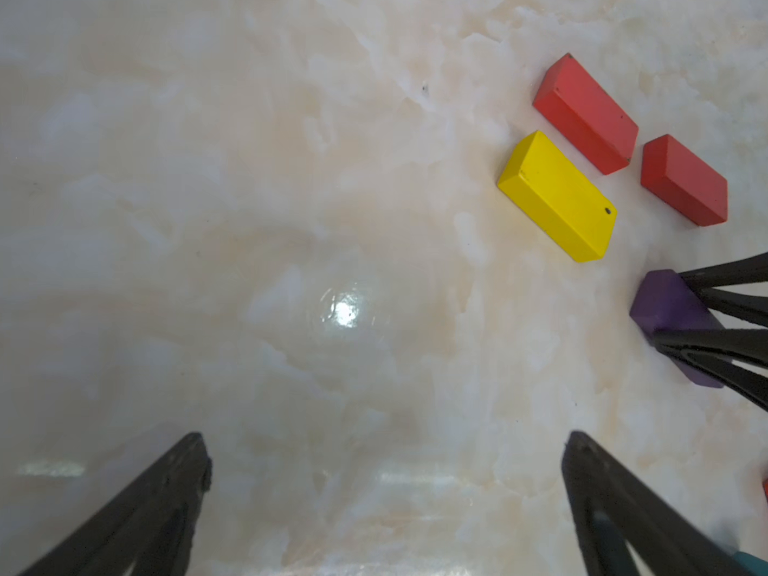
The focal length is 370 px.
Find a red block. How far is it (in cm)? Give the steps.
Location: (575, 103)
Edge pixels: (566, 137), (609, 96)
Size in the image = sqrt((609 - 566)^2 + (137 - 96)^2) = 59 px
Actual size ≈ 3.2 cm
Depth = focal length * actual size / size in the image = 370 * 3.2 / 59 = 20.1 cm
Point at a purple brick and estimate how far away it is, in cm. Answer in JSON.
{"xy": [665, 307], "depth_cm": 18.7}
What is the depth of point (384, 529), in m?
0.128
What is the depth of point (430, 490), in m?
0.137
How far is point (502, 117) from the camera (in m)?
0.186
